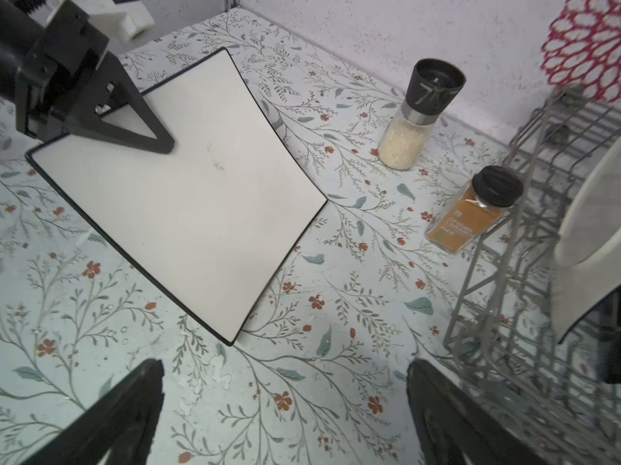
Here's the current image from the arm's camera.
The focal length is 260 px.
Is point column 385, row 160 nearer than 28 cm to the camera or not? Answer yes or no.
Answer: no
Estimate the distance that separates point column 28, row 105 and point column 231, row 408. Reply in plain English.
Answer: It comes to 27.7 cm.
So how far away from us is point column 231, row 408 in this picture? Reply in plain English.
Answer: It's about 23.9 cm away.
